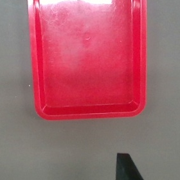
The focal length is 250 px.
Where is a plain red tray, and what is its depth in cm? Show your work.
Location: (86, 53)
Edge pixels: (30, 48), (146, 43)
Apparent span = sqrt((146 - 30)^2 + (48 - 43)^2) = 116 px
True span: about 26.8 cm
Distance = focal length * true span / apparent span = 250 * 26.8 / 116 = 57.8 cm
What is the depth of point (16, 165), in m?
0.653
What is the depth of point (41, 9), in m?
0.584
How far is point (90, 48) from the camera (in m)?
0.598
